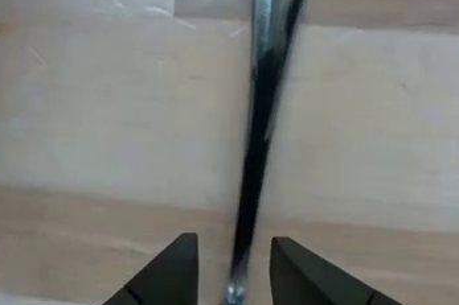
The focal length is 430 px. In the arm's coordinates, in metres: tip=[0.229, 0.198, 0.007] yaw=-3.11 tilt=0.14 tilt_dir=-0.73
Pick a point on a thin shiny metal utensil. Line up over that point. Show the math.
Thin shiny metal utensil: at (264, 86)
Where the gripper would land: (238, 224)
Offset right in the picture: about 0.005 m
Offset up in the picture: about 0.041 m
Picture right, in the arm's axes = (cos(yaw), sin(yaw)) = (cos(-3.11), sin(-3.11)) = (-1.000, -0.032)
Picture up, in the arm's axes = (-sin(yaw), cos(yaw)) = (0.032, -1.000)
Move = offset right * picture right + offset up * picture up = 0.005 * (-1.000, -0.032) + 0.041 * (0.032, -1.000) = (-0.004, -0.041) m
Goal = tip + move = (0.229, 0.198) + (-0.004, -0.041) = (0.225, 0.157) m
Length of the move = sqrt((-0.004)^2 + (-0.041)^2) = 0.041 m
Lined up already (within 0.02 m)? 0.041 >= 0.02, so no
